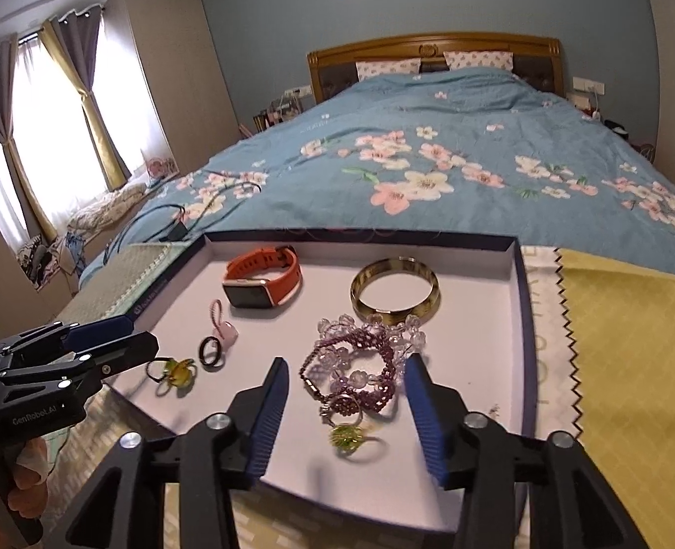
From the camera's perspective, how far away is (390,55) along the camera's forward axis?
1.642 m

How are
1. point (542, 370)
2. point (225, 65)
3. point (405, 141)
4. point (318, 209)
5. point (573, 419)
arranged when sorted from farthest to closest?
point (225, 65) > point (405, 141) > point (318, 209) > point (542, 370) > point (573, 419)

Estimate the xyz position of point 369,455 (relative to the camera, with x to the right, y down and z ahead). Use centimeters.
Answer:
(1.5, 8.7, 12.8)

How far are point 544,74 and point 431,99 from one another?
3.198 feet

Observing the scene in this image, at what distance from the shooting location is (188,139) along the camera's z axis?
2152 mm

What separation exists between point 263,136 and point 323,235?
119.9 centimetres

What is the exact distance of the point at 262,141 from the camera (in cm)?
115.7

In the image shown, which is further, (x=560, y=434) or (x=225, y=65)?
(x=225, y=65)

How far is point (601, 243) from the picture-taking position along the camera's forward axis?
303mm

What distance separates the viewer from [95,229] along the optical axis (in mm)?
1573

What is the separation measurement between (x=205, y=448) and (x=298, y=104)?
2.621 meters

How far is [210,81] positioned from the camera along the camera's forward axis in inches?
86.12

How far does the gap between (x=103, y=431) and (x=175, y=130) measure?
253.5 cm

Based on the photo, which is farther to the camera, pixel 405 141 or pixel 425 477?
pixel 405 141

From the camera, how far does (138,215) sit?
875 mm

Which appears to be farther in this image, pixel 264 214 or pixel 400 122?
pixel 400 122

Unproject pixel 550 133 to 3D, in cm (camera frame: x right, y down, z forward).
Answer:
(68.4, -47.0, 73.2)

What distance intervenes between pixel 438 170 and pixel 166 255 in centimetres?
46.9

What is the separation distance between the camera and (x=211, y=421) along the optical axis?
0.240ft

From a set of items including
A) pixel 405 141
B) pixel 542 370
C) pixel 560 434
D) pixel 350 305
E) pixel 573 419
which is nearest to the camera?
pixel 560 434

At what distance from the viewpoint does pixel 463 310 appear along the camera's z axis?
7.32 inches

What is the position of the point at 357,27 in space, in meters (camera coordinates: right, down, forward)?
(0.130, -1.782, 1.662)

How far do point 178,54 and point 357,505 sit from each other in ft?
9.581
